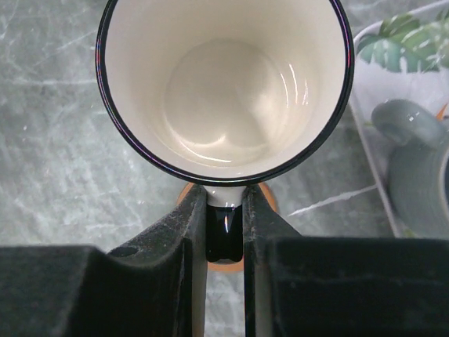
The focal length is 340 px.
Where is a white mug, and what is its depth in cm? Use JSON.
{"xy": [226, 51], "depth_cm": 16.7}
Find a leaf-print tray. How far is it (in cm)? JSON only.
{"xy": [403, 45], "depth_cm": 29.7}
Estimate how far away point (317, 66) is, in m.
0.131
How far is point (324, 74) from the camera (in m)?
0.126
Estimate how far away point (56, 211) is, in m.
0.312
